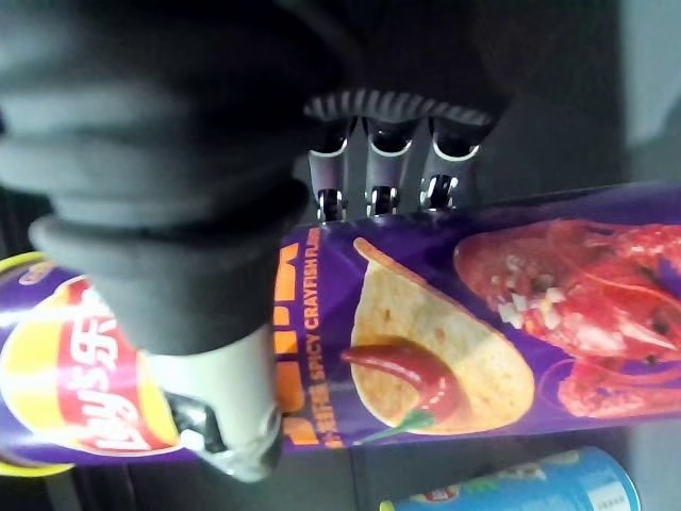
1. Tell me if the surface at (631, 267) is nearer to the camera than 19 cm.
yes
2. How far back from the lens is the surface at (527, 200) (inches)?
The surface at (527, 200) sits about 4.1 in away.
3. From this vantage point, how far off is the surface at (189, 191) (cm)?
About 4.5 cm.
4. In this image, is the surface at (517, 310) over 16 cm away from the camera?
no
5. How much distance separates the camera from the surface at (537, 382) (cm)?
Looks like 8.9 cm.
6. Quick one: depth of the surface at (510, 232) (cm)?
It's about 9.3 cm away.
